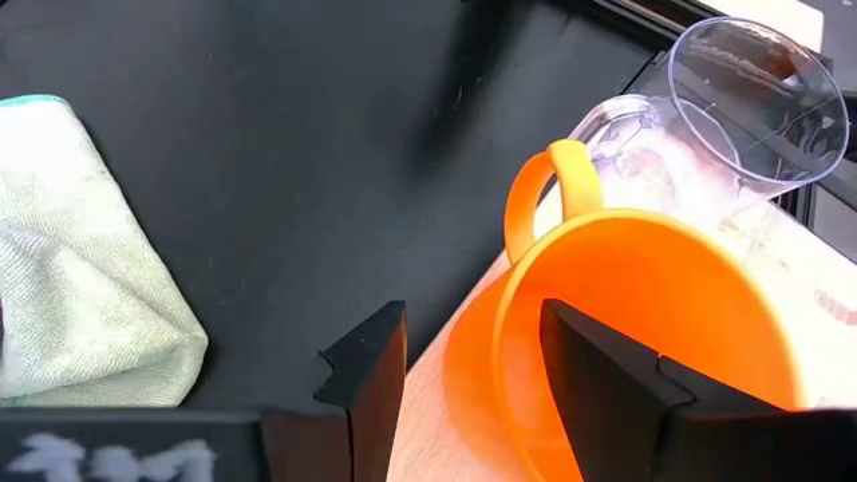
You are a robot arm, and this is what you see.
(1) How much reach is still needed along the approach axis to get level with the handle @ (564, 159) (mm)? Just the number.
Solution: 43
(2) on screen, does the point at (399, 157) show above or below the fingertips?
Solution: above
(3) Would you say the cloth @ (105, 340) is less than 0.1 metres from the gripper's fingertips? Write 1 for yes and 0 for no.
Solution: 0
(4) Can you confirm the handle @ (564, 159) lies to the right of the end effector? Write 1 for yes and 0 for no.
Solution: 1
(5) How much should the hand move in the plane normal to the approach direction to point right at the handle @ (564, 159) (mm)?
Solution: right by 32, up by 32
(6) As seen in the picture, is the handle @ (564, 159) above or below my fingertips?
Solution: above
